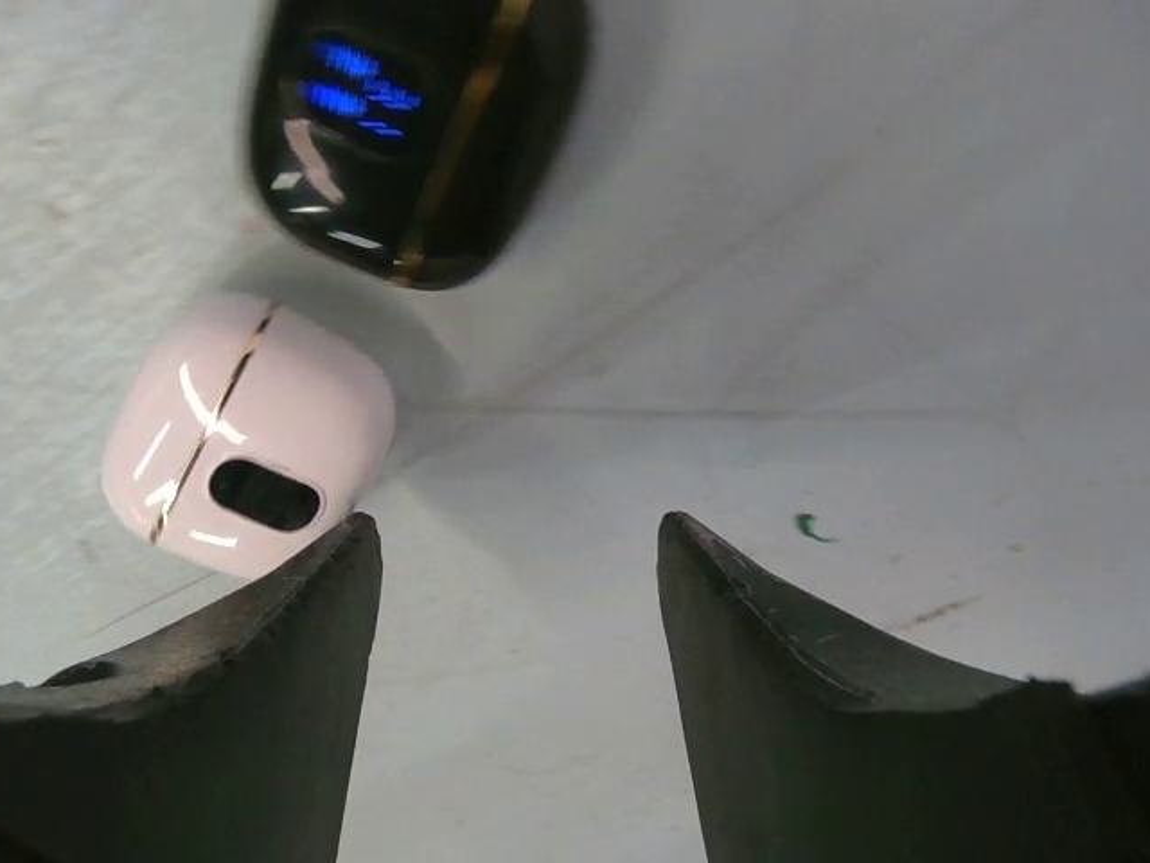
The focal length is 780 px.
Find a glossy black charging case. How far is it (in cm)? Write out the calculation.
Position in the image: (414, 90)
Edges: (248, 144), (557, 144)
Size in the image = 557 - 248 = 309 px
Real size ≈ 4.4 cm
Distance = focal length · real size / size in the image = 780 · 4.4 / 309 = 11.1 cm
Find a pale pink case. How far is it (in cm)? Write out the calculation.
Position in the image: (261, 394)
Edges: (185, 556), (315, 324)
Size in the image = √((315 - 185)² + (556 - 324)²) = 266 px
Real size ≈ 4.8 cm
Distance = focal length · real size / size in the image = 780 · 4.8 / 266 = 14.1 cm
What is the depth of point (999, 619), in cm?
19.3
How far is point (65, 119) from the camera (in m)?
0.123
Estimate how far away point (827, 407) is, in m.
0.158
